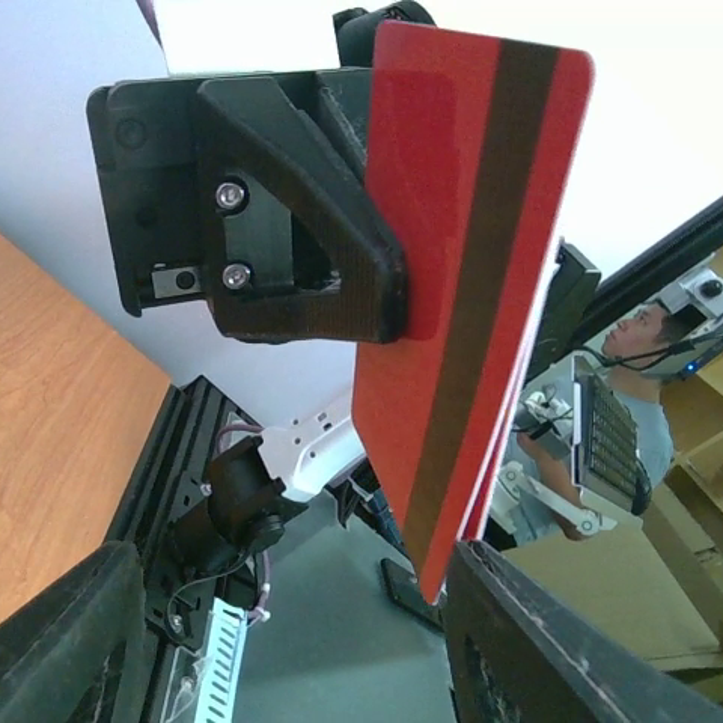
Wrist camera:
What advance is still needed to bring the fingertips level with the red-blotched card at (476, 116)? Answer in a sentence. The fingertips would draw even with the red-blotched card at (476, 116) after a forward move of 0.009 m.
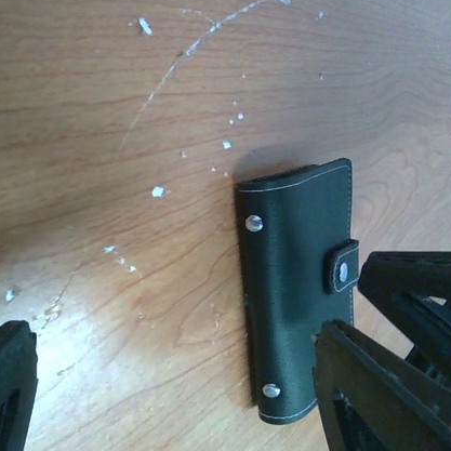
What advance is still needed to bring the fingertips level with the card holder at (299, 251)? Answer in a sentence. The fingertips would draw even with the card holder at (299, 251) after a forward move of 0.081 m.
